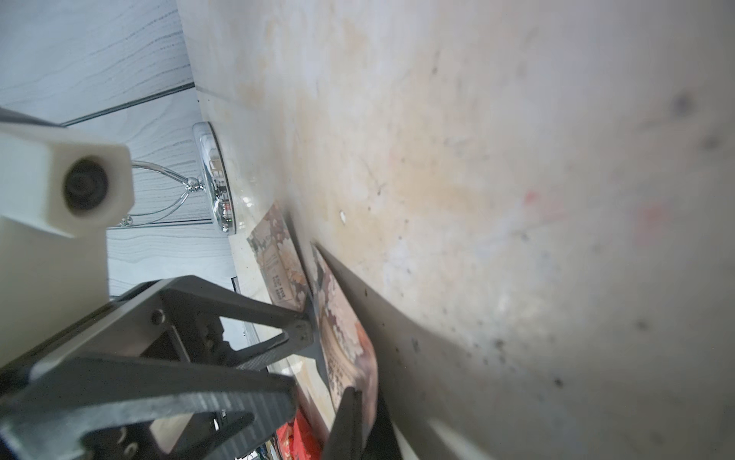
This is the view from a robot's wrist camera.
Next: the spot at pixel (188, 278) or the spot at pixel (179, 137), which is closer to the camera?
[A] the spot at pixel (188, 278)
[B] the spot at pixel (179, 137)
A
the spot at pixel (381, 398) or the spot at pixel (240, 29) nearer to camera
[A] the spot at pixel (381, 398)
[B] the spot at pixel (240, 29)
A
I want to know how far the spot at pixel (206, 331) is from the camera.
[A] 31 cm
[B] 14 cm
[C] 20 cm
B
